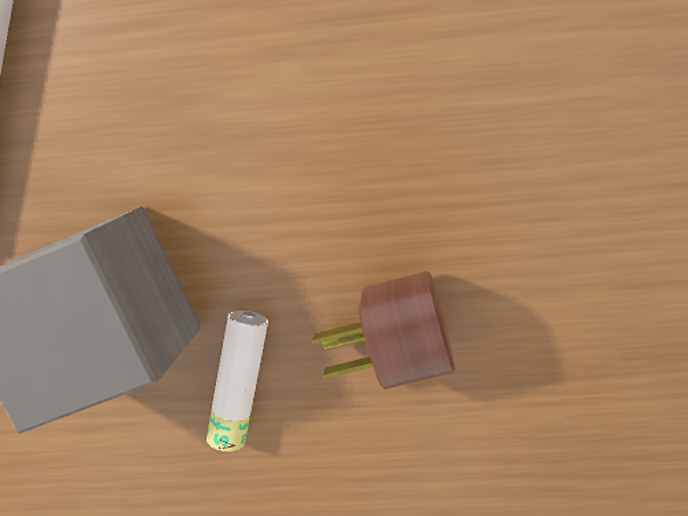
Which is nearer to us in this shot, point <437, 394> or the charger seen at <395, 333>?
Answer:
the charger seen at <395, 333>
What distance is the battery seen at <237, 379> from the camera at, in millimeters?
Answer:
251 millimeters
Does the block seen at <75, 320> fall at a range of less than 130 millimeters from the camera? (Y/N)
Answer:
N
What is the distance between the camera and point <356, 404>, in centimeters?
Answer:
26.5 centimeters
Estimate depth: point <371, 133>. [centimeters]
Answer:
24.0 centimeters
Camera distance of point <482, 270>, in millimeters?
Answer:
248 millimeters
